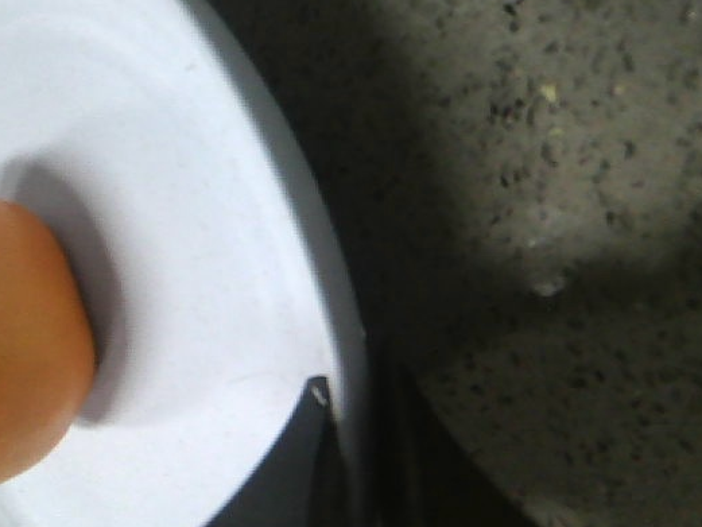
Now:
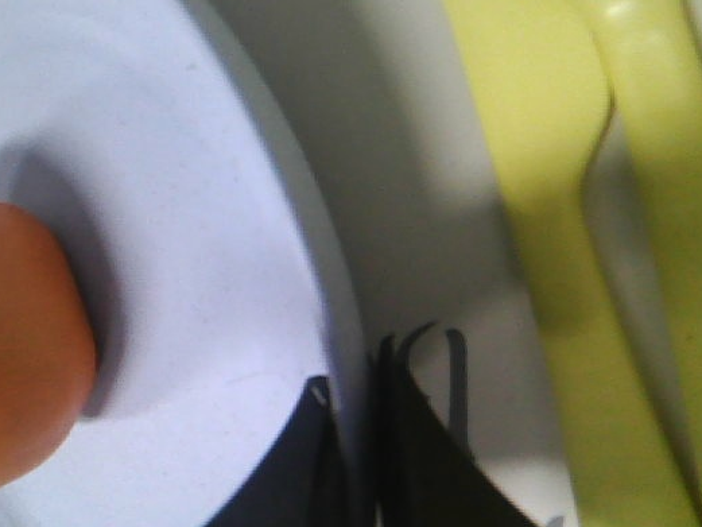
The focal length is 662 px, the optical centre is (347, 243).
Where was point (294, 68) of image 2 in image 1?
out of view
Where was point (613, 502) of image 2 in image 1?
out of view
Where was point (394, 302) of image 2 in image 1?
out of view
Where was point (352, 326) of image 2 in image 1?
moved
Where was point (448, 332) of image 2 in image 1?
out of view
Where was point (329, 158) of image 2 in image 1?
out of view
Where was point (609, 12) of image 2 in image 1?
out of view
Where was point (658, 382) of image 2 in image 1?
out of view
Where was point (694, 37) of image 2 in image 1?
out of view
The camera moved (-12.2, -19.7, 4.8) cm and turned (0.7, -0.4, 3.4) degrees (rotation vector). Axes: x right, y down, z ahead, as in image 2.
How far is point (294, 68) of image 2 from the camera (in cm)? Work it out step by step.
Match in image 1: out of view, so can't triangulate
Depth by eye ≈ 13.7 cm
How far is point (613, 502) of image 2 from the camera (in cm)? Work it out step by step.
Match in image 1: out of view, so can't triangulate
Depth by eye ≈ 10.9 cm
